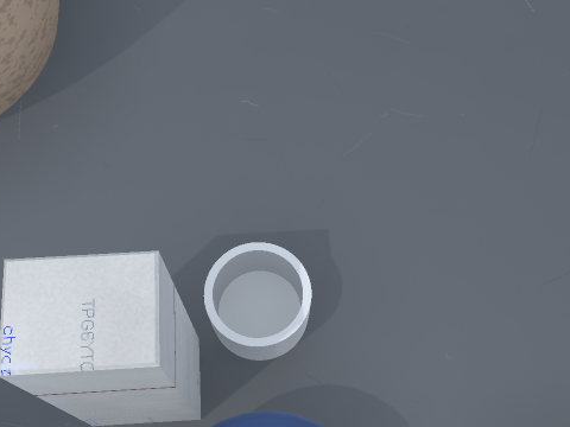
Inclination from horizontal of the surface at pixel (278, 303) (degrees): 0
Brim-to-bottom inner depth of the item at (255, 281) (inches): 0.8
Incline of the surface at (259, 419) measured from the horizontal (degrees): 67
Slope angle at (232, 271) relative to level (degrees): 89
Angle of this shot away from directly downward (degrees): 20
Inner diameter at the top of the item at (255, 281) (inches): 1.1
